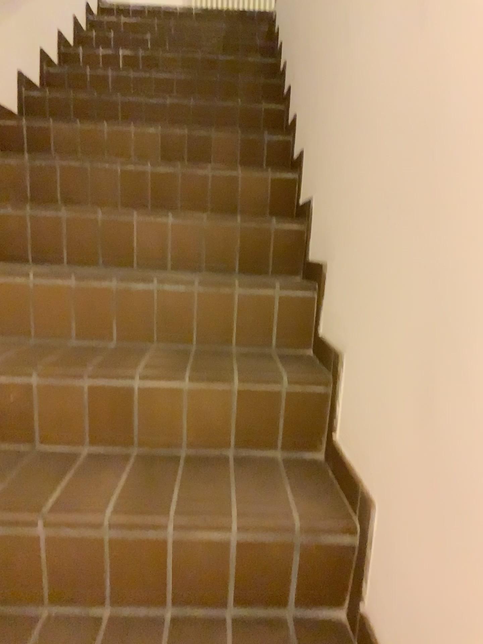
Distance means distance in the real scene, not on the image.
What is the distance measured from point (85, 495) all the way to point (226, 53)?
273 cm

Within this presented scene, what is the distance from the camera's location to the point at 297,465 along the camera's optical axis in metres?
1.11

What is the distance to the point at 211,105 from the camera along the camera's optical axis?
2.39 meters

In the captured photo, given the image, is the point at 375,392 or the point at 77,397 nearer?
the point at 375,392

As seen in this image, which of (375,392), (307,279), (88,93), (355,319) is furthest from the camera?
(88,93)

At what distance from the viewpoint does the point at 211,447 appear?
3.88 ft

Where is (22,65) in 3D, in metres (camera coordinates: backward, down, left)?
(-2.42, -1.12, 0.98)

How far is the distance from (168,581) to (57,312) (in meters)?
0.76

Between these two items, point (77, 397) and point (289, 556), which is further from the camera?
point (77, 397)

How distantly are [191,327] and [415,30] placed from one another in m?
0.85

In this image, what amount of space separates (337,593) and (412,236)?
63cm

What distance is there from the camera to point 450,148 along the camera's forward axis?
64 centimetres

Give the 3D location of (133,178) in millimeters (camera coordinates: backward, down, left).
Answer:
(-1921, -487, 383)

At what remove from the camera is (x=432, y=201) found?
0.69m

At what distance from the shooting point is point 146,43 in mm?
3049

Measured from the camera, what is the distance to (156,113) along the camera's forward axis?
229 cm

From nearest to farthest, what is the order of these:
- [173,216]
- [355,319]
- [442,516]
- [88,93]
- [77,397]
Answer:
1. [442,516]
2. [355,319]
3. [77,397]
4. [173,216]
5. [88,93]

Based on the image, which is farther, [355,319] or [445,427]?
[355,319]

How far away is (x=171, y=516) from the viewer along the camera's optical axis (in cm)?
93

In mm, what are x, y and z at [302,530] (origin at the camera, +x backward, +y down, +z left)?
(-940, 377, -107)

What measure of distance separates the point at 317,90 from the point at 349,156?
0.57m

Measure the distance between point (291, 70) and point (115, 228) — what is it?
3.90 feet

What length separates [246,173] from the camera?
1.98 metres
